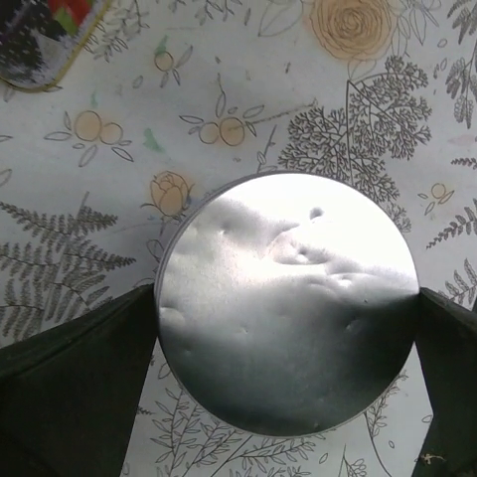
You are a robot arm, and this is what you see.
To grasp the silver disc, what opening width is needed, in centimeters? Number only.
7.8
